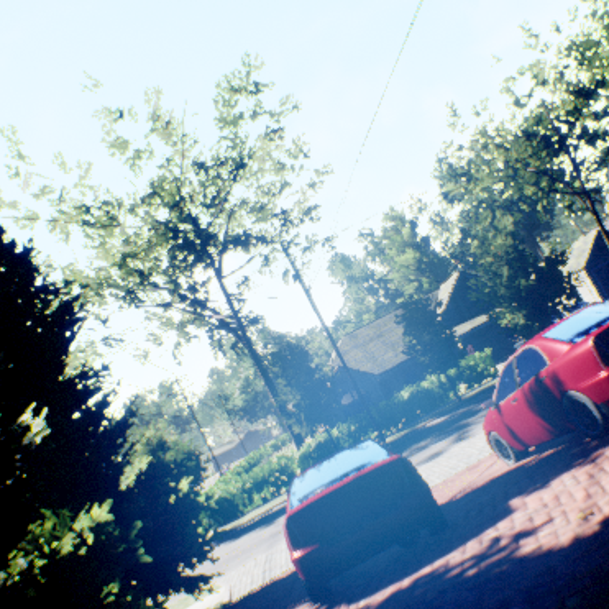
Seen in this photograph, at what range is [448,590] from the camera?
4278 mm

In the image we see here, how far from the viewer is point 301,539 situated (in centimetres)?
599

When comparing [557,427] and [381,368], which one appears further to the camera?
[381,368]

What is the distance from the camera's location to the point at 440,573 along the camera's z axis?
483 centimetres

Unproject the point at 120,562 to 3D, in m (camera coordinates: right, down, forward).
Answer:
(-2.57, 3.65, 7.43)

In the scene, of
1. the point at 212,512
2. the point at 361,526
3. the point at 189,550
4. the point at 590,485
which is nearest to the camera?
the point at 590,485

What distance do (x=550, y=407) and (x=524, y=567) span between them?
3.75 meters

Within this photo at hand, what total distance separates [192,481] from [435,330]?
1437cm

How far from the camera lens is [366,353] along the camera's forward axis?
141 feet

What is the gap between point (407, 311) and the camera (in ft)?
94.3

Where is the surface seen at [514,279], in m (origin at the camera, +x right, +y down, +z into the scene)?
(7.39, -0.82, 17.96)

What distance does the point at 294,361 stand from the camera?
85.7 feet

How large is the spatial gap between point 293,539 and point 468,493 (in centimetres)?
393

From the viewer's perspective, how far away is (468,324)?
38.9 meters

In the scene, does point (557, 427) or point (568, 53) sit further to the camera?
point (568, 53)

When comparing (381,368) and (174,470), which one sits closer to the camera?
(174,470)

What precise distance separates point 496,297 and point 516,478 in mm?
12656

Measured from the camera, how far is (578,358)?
6203mm

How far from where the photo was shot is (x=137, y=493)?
1240 centimetres

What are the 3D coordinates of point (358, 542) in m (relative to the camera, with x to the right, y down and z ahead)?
(0.62, 2.71, 5.80)

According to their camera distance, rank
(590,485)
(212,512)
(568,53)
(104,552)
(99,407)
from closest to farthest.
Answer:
(590,485)
(104,552)
(99,407)
(212,512)
(568,53)

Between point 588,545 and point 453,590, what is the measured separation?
124cm

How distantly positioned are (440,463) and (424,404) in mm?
14278
